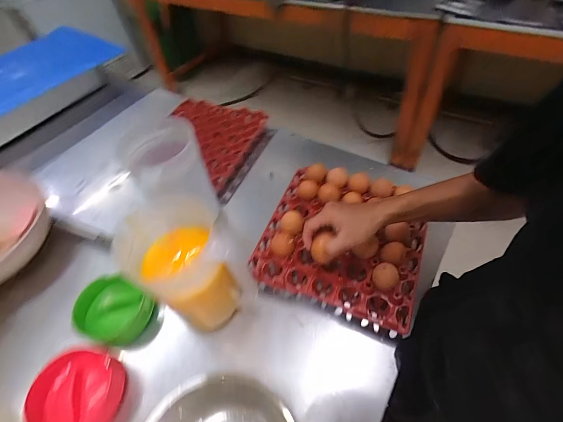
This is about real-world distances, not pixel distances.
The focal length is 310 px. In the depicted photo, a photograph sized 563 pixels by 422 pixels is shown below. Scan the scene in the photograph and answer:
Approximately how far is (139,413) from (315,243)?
0.39 metres

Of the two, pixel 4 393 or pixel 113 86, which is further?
pixel 113 86

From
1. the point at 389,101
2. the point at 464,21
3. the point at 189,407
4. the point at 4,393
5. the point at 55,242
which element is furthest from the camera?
the point at 389,101

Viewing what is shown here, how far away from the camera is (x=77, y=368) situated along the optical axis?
0.48 meters

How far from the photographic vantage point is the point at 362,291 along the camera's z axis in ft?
1.68

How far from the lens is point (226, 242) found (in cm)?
61.8

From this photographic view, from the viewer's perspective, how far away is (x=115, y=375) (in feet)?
1.65

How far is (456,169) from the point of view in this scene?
1.80m

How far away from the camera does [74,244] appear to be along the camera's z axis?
2.157 ft

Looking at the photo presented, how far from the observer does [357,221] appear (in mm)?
442

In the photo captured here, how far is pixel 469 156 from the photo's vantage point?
2.30 m

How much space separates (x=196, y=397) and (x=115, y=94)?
42.60 inches

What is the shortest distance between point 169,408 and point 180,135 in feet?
1.40

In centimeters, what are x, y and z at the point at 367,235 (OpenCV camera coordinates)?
(12.5, 3.5, 44.4)

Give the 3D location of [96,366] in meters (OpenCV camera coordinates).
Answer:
(-0.302, 0.253, 0.498)

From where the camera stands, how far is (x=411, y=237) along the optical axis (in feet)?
1.85

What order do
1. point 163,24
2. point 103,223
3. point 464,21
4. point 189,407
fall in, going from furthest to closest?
1. point 163,24
2. point 464,21
3. point 103,223
4. point 189,407

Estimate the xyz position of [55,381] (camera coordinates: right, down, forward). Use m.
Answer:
(-0.337, 0.254, 0.456)

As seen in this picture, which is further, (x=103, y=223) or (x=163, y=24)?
(x=163, y=24)

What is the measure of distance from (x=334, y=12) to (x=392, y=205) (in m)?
1.64

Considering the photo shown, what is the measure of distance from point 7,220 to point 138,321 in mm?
497

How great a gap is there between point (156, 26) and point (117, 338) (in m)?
2.16

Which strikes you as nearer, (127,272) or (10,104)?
(127,272)
